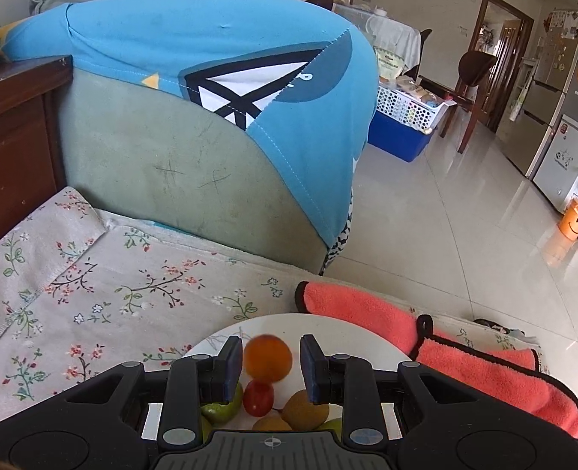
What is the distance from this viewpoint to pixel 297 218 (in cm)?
29.3

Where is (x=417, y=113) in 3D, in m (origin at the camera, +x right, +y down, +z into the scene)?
(0.637, -0.614, 1.428)

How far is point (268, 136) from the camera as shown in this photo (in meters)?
0.250

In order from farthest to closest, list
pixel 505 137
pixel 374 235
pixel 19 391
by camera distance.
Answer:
pixel 505 137, pixel 374 235, pixel 19 391

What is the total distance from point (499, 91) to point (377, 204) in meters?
4.319

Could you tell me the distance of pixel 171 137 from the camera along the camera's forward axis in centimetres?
26.8

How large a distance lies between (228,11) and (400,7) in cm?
463.1

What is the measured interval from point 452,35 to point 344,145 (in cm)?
475.4

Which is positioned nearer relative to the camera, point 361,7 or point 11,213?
point 11,213

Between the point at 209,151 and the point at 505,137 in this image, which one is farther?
the point at 505,137

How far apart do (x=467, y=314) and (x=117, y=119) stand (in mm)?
921

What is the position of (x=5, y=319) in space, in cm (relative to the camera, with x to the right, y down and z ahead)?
(-24.0, 6.4, 18.5)

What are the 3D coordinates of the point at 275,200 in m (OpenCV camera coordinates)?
(-0.012, -0.031, 0.286)

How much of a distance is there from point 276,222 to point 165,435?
0.251 m

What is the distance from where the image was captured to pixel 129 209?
1.065 ft

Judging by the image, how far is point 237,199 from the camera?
295 mm

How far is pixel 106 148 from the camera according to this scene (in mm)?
286

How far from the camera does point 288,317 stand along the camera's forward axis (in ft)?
0.786

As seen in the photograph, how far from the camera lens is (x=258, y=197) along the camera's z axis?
11.34 inches

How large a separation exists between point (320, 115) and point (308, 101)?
15 mm

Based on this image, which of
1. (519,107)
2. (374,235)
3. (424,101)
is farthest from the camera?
(519,107)

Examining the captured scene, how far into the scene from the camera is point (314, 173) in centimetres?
26.4
